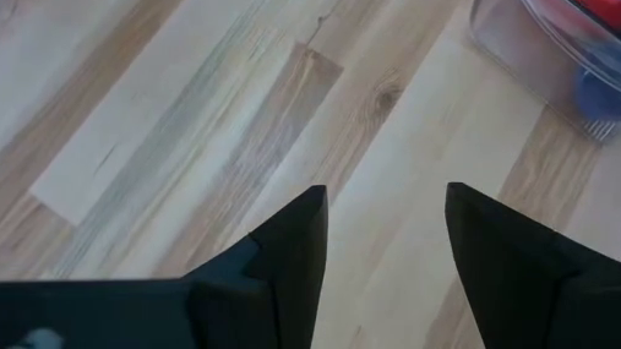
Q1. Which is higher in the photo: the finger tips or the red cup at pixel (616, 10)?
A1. the red cup at pixel (616, 10)

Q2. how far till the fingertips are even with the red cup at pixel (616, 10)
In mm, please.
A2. approx. 147 millimeters

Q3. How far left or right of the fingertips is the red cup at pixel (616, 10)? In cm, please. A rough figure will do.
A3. right by 15 centimeters

